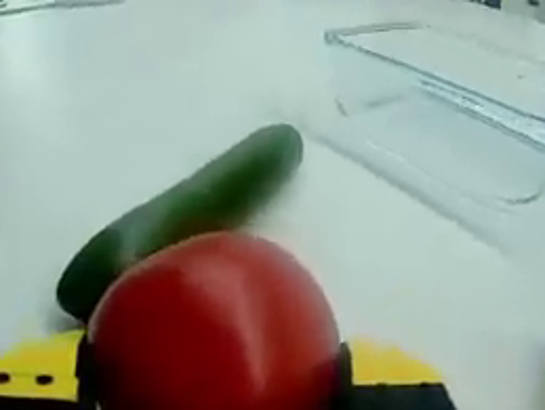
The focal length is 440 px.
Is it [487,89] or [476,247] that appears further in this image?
[487,89]

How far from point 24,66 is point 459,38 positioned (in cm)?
42.3

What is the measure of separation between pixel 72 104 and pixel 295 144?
0.19 meters

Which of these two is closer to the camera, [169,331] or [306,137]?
[169,331]

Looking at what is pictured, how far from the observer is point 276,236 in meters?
0.21

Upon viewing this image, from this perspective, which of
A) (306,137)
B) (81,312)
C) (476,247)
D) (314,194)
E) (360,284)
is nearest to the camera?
(81,312)

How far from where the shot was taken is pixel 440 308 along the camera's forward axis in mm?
173

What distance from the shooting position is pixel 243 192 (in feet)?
0.64

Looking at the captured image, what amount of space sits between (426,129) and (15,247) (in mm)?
277

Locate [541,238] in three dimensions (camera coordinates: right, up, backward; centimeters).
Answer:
(14.7, -2.5, -21.1)

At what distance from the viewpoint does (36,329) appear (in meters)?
0.15

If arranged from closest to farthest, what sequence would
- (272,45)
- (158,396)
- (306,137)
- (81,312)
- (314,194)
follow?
1. (158,396)
2. (81,312)
3. (314,194)
4. (306,137)
5. (272,45)

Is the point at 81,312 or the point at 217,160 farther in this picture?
the point at 217,160

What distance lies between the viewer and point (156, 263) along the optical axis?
0.10 meters

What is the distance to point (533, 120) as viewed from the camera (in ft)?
0.62

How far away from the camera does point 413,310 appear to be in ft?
0.57

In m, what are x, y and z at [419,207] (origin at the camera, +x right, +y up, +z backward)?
(0.080, -0.003, -0.232)

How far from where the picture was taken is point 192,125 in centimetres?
29.7

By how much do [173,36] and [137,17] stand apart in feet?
0.45

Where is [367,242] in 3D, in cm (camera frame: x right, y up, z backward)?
(4.5, -1.9, -20.7)

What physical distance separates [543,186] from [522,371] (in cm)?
15.4

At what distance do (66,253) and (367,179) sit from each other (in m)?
0.17

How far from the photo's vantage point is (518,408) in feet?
0.43
